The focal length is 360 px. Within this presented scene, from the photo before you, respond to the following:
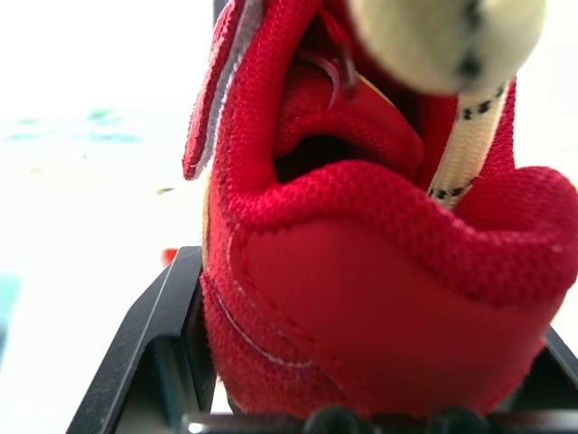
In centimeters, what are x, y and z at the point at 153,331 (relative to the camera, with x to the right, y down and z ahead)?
(-2.4, 2.0, 6.2)

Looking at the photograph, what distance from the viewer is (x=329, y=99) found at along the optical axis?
60mm

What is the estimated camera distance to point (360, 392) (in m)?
0.060

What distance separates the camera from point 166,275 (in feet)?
0.248

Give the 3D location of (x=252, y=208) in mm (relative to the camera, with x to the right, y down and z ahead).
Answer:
(-6, -2, 55)

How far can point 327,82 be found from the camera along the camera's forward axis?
6.1 centimetres

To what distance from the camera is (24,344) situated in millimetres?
318

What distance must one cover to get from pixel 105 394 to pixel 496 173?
7.4 centimetres

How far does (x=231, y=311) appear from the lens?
60 millimetres

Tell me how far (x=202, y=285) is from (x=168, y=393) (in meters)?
0.021

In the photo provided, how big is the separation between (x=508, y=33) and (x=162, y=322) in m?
0.077

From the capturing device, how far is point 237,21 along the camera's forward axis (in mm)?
56

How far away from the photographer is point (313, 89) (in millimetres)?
61

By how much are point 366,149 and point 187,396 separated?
56 mm

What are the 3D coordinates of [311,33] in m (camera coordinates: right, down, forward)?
(0.004, -0.032, 0.060)

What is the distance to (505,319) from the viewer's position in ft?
0.181

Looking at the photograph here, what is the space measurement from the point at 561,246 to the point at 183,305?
0.064m
